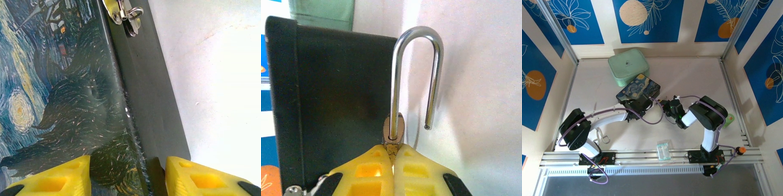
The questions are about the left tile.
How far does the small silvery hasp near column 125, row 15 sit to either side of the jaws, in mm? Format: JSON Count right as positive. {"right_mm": -3}
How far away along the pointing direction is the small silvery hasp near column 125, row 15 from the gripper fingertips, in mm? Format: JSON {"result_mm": 23}
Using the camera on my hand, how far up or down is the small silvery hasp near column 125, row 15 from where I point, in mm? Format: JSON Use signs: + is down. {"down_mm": -75}
